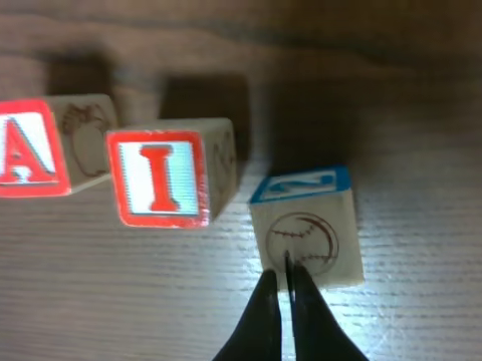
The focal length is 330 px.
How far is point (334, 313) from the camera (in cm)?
13.1
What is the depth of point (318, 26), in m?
0.105
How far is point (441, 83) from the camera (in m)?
0.103
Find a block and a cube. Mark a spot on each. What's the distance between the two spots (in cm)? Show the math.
Block: at (37, 134), depth ≈ 9.7 cm
Cube: at (301, 205), depth ≈ 9.5 cm
Gap in the image plane ≈ 8.2 cm
Depth gap = 9.7 - 9.5 = 0.2 cm
Total distance = sqrt(gap in the image plane^2 + depth gap^2) = sqrt(8.2^2 + 0.2^2) = 8.2 cm
